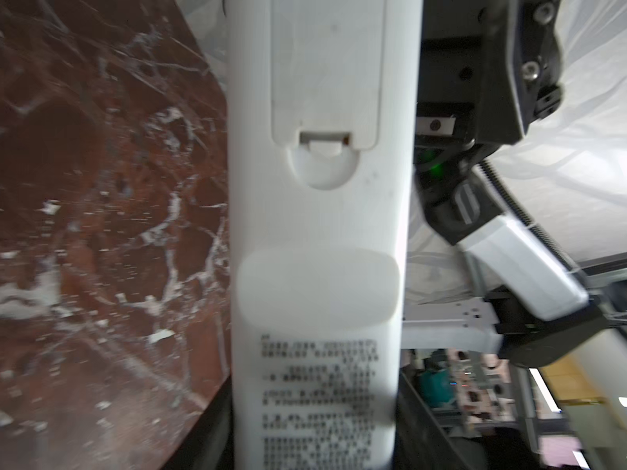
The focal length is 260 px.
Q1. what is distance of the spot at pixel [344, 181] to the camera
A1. Close to 0.064 m.

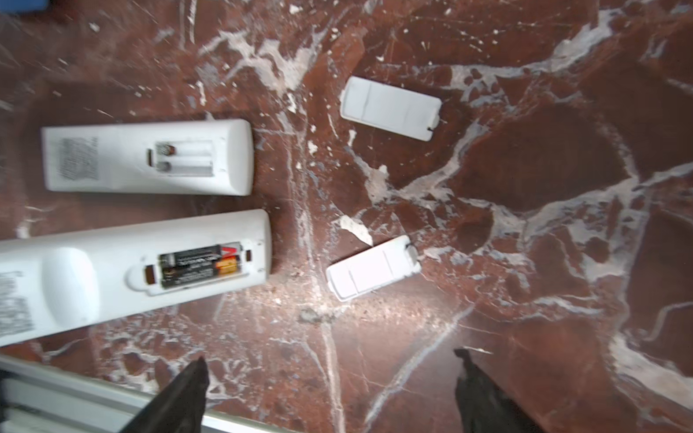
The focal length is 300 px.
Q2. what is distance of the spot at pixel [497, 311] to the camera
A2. Close to 0.196 m.

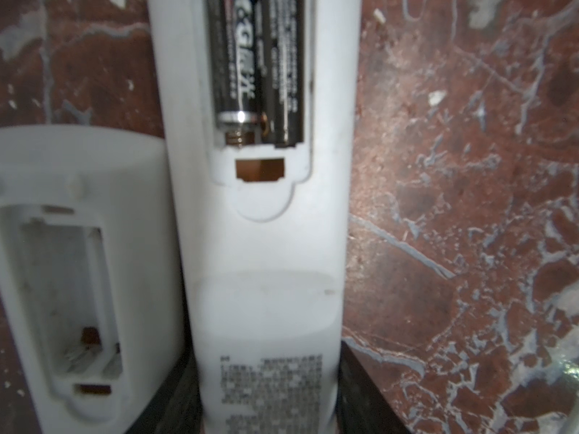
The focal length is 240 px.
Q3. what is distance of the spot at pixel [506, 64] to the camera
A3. Close to 0.077 m.

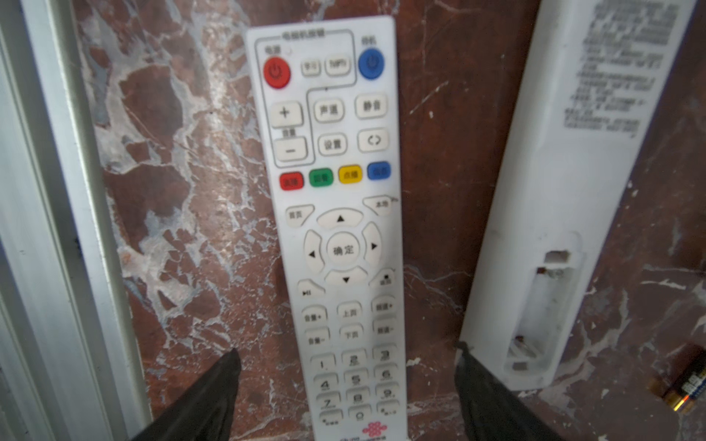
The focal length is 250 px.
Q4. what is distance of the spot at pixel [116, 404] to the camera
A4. Close to 0.137 m.

